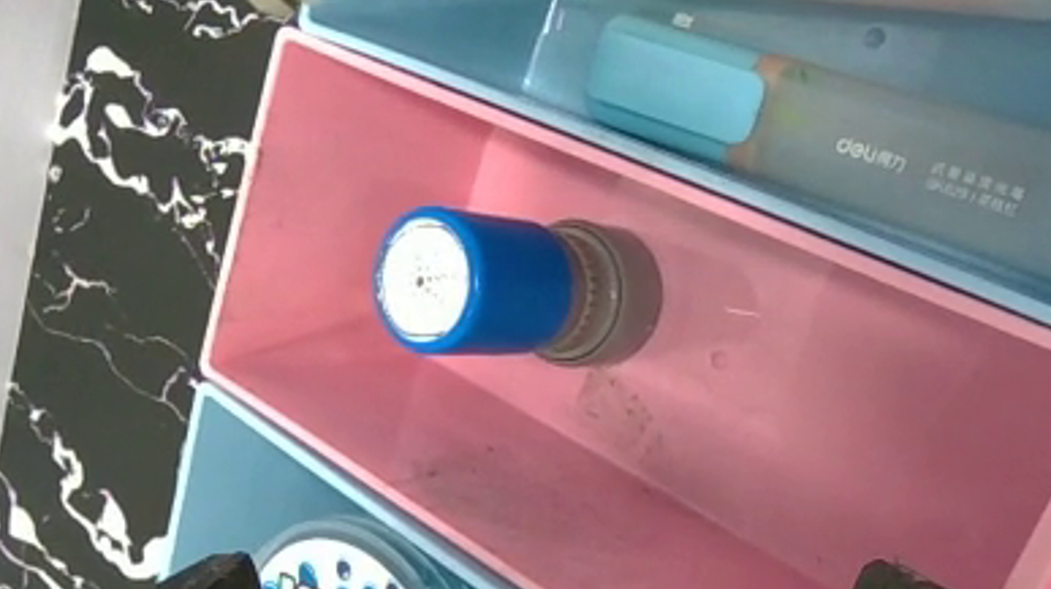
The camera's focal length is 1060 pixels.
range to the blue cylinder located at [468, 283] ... 195 millimeters.
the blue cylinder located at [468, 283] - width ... 25 millimeters.
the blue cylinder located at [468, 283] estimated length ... 40 millimeters.
